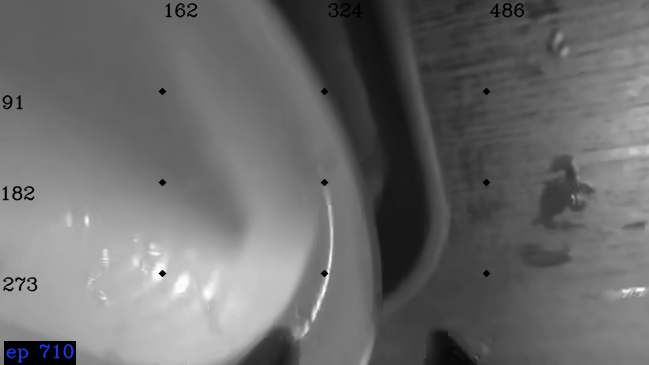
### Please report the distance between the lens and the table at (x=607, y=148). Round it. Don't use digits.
Ten centimetres

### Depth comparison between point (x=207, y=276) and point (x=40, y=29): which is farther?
Point (x=207, y=276)

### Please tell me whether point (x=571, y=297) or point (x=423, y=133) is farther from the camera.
Point (x=571, y=297)

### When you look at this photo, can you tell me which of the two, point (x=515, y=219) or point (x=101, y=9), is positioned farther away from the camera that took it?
Point (x=515, y=219)

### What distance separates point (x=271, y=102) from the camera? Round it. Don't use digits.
Ten centimetres

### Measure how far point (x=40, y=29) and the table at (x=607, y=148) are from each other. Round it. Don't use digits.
Thirteen centimetres

